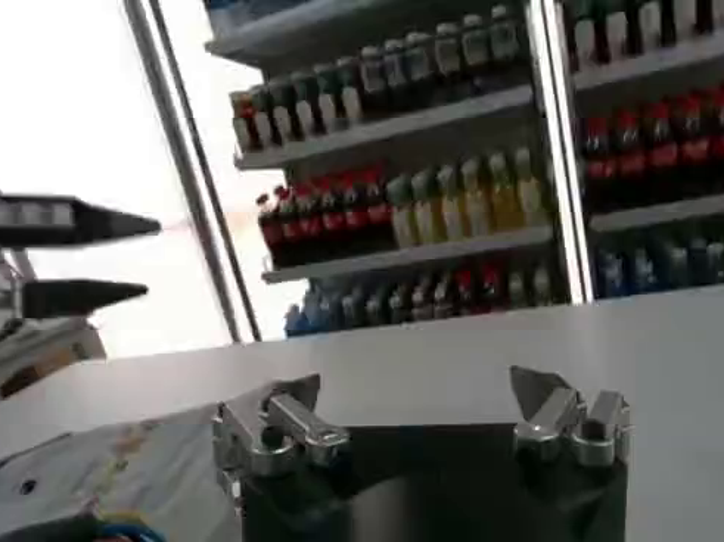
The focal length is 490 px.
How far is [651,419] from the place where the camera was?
336 mm

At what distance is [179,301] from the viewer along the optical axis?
101.79 inches

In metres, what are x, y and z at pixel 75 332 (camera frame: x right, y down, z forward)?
(-0.756, 0.163, 1.358)

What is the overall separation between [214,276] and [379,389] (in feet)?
6.672

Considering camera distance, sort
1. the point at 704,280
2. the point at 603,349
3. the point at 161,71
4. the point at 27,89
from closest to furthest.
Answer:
the point at 603,349 → the point at 704,280 → the point at 161,71 → the point at 27,89

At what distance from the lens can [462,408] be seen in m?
0.417

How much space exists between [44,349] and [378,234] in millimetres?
910

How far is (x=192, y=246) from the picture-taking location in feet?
8.048

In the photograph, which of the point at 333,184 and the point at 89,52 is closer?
the point at 333,184

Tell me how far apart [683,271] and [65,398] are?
130.3 cm

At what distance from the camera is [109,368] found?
2.634ft

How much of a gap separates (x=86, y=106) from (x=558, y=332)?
262.3cm

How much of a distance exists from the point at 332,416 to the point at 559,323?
0.269 meters

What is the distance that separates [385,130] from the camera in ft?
4.419

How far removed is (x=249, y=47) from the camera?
1.503 metres

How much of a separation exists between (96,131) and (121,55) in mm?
402

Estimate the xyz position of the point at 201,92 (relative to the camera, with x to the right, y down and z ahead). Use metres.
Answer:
(-0.691, -0.775, 2.195)

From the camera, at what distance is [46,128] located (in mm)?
2593

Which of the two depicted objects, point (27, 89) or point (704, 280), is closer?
point (704, 280)

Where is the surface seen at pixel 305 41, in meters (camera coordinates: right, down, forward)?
(-0.167, -0.696, 1.515)

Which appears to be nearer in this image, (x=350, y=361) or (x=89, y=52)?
(x=350, y=361)

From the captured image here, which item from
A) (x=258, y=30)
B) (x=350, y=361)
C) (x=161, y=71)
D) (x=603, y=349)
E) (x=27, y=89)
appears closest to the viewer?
(x=603, y=349)

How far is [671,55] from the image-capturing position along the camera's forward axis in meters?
1.067
